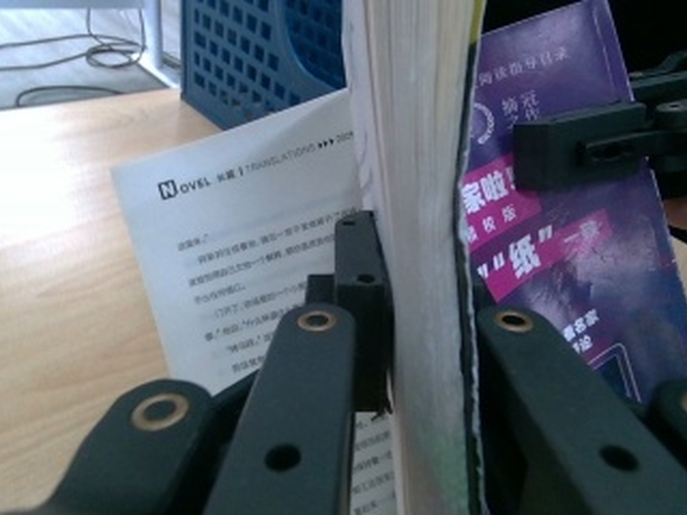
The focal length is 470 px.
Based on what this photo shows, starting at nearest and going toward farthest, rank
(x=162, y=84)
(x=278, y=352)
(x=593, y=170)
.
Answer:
(x=278, y=352) < (x=593, y=170) < (x=162, y=84)

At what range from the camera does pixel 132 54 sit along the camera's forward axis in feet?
6.504

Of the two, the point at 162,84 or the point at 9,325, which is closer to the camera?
the point at 9,325

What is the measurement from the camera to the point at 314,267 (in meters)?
0.169

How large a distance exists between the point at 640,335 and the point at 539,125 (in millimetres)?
83

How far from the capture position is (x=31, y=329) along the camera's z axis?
0.233 meters

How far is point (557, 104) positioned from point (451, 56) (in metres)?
0.114

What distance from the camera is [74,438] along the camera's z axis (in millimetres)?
198

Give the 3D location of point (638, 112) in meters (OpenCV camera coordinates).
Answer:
(0.097, -0.048, 0.149)

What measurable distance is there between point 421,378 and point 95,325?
221mm

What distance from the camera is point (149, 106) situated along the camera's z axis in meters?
0.432

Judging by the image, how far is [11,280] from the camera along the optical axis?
254 millimetres

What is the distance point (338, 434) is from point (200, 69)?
432mm

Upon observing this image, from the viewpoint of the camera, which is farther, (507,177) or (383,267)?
(507,177)

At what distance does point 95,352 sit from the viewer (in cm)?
23.1

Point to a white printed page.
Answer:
[250, 239]

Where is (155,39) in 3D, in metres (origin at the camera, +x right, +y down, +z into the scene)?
(-0.738, -0.858, 1.849)

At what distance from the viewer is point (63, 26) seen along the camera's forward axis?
2004 mm
